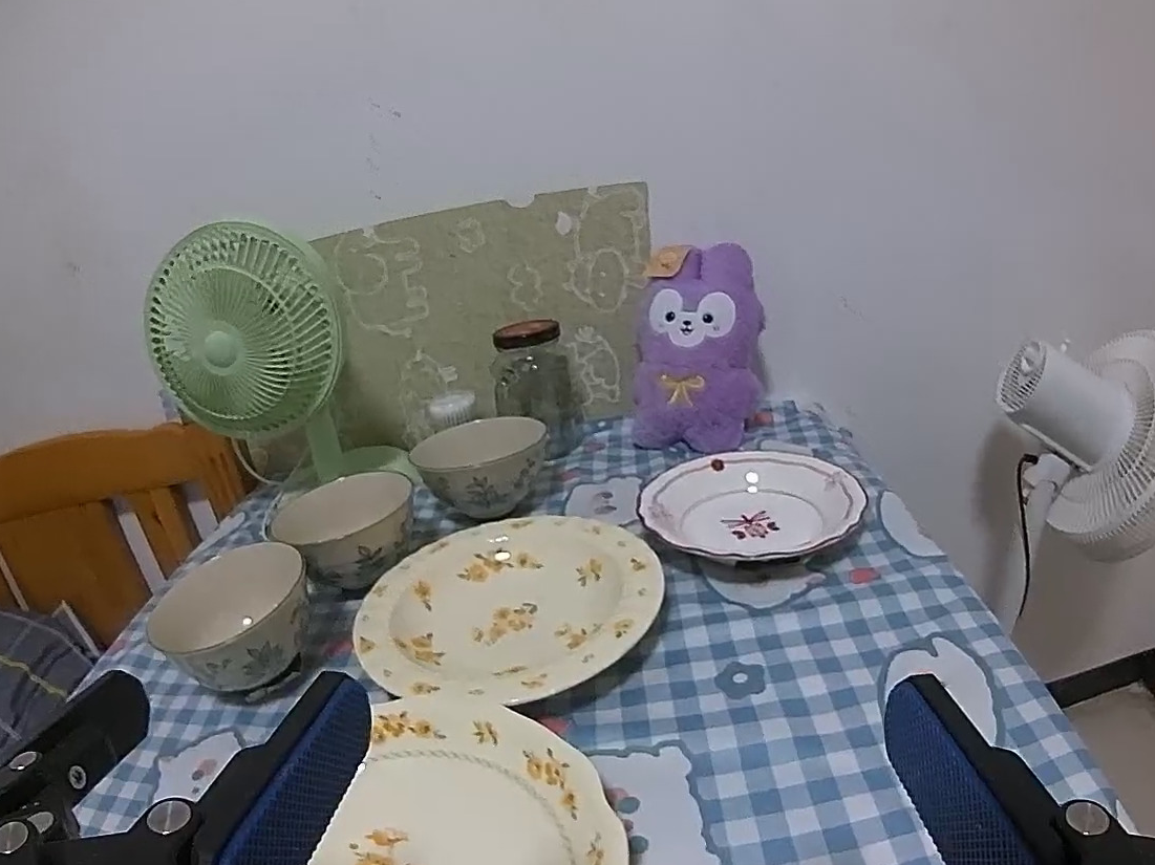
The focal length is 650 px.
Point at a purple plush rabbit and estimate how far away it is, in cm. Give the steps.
Location: (699, 359)
Edges: (637, 346), (758, 348)
Size in the image = √((758 − 637)² + (348 − 346)²) = 121 px
Actual size ≈ 12.6 cm
Distance = focal length × actual size / size in the image = 650 × 12.6 / 121 = 67.7 cm
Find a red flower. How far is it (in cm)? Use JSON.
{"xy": [754, 532], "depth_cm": 49.7}
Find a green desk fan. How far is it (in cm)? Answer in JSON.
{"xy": [247, 331], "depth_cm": 47.9}
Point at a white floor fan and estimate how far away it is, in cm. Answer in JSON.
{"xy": [1103, 430], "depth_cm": 57.7}
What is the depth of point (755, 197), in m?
0.663
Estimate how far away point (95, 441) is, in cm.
70.7
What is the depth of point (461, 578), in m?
0.467
